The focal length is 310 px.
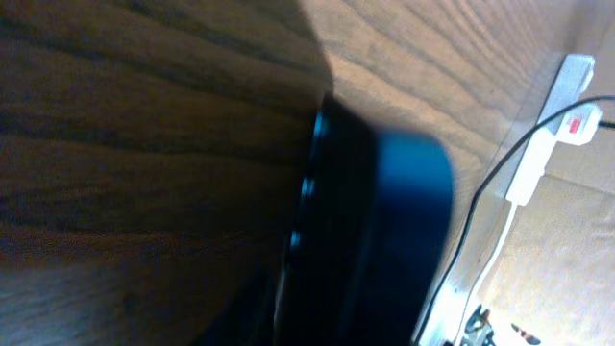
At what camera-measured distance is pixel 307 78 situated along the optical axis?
0.287ft

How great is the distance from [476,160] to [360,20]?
0.673ft

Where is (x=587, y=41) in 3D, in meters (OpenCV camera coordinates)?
(0.455, -0.216, 0.507)

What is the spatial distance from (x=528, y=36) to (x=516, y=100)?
6.9cm

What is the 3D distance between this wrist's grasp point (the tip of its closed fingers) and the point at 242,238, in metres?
0.02

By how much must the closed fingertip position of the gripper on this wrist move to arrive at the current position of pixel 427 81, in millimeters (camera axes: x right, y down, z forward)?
(54, -76, 46)

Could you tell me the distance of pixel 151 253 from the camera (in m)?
0.07

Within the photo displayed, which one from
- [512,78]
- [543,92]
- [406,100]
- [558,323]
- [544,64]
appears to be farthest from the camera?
[558,323]

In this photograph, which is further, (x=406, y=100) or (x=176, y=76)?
(x=406, y=100)

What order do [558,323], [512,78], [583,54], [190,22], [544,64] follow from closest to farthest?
[190,22]
[512,78]
[544,64]
[583,54]
[558,323]

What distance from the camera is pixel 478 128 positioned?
0.23 meters

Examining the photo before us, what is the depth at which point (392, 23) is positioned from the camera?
10.7 centimetres

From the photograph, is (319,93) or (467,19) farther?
(467,19)

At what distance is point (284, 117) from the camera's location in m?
0.09

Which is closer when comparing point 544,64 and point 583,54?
point 544,64

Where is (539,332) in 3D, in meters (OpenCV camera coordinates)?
(0.601, 0.415, 0.809)

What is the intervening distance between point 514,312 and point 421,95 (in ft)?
3.17

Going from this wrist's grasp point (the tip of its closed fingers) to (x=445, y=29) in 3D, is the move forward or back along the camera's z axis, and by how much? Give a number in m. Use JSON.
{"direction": "forward", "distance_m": 0.041}

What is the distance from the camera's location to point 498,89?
23.1 centimetres

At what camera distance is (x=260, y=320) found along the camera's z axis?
0.07 m

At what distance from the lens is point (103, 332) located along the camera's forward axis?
7.0cm

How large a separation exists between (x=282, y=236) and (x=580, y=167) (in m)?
0.90

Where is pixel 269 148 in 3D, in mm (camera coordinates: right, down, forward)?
(-11, -7, 87)

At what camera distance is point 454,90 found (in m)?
0.17

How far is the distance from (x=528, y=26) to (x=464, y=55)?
0.11m

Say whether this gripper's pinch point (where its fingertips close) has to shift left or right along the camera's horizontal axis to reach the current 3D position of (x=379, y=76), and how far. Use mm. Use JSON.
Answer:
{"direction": "right", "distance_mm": 26}
